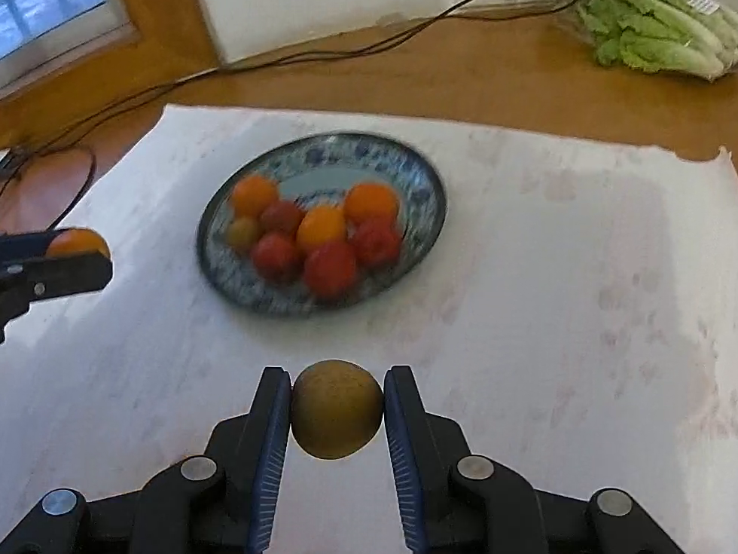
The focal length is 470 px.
breadth of the blue-patterned plate: 6.8 inches
the orange at [324, 222] vs the blue-patterned plate farther: the blue-patterned plate
the small fruit at [332, 270] width across: 1.3 inches
